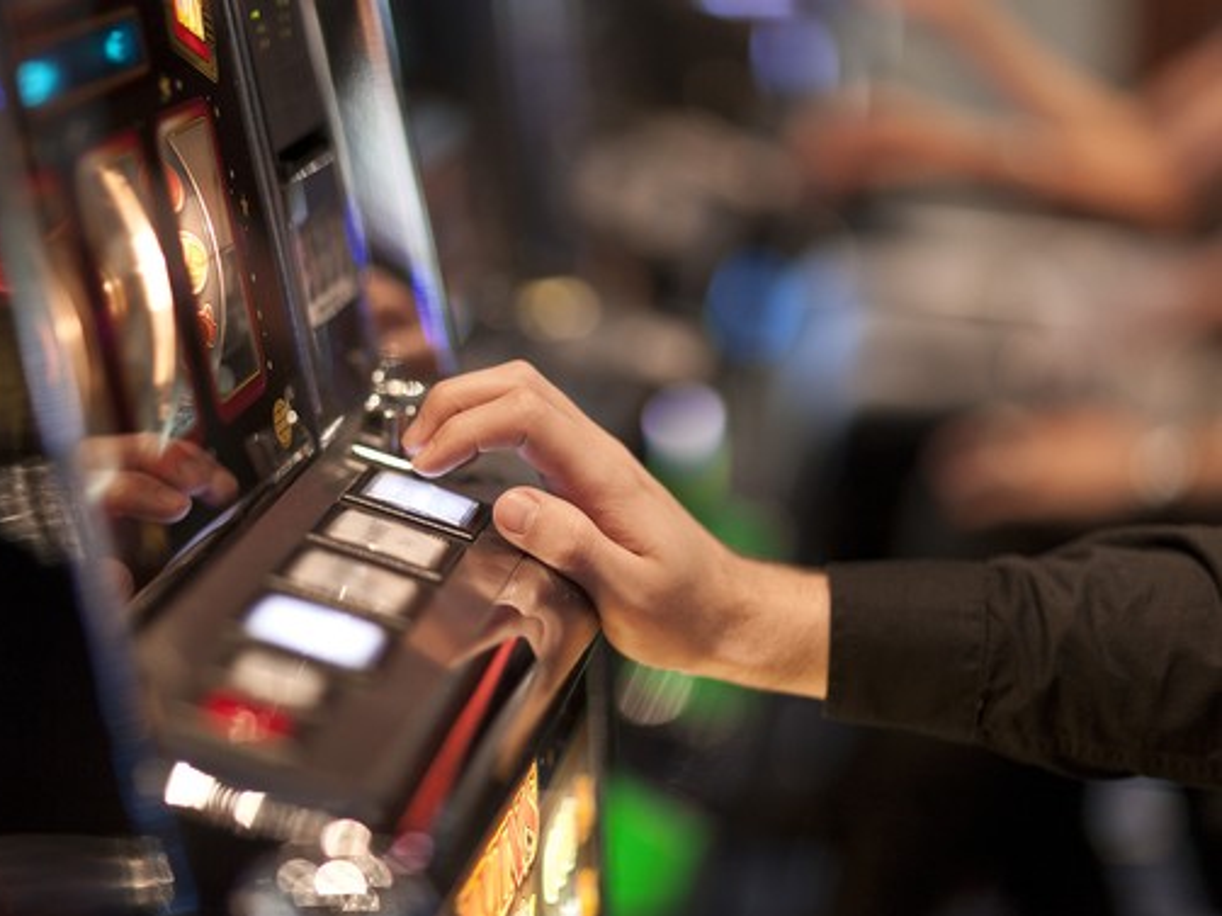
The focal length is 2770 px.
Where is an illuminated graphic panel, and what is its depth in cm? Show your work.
Position in the image: (210, 253)
Edge pixels: (183, 110), (239, 397)
Span in pixels = √((239 − 183)² + (397 − 110)²) = 292 px
True span ≈ 12.6 cm
Depth = focal length × true span ÷ span in pixels = 2770 × 12.6 ÷ 292 = 119.5 cm
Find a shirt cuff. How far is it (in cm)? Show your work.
Position in the image: (909, 647)
Edge pixels: (887, 562), (931, 734)
Span in pixels = √((931 − 887)² + (734 − 562)²) = 178 px
True span ≈ 8.7 cm
Depth = focal length × true span ÷ span in pixels = 2770 × 8.7 ÷ 178 = 135.4 cm
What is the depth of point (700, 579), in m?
1.29
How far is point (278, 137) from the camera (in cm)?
128.6
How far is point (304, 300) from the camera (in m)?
1.29
